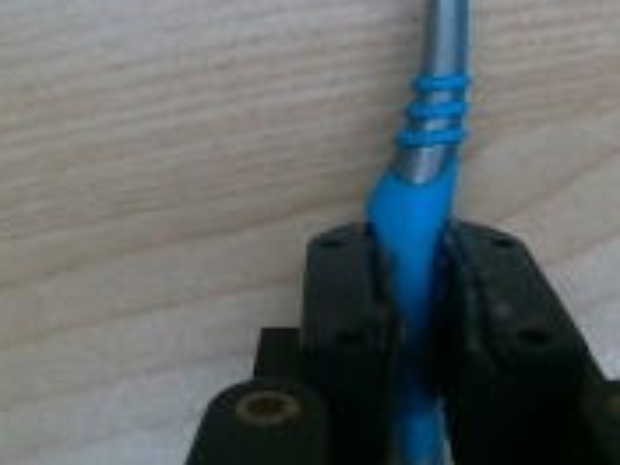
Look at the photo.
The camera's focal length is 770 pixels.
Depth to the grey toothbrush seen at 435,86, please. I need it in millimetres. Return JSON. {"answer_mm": 86}
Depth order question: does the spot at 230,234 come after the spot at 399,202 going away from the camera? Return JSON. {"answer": true}
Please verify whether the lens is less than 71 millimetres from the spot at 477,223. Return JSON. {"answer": false}
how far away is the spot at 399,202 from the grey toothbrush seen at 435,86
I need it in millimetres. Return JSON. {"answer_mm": 14}
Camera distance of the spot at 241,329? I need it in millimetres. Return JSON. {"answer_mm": 114}
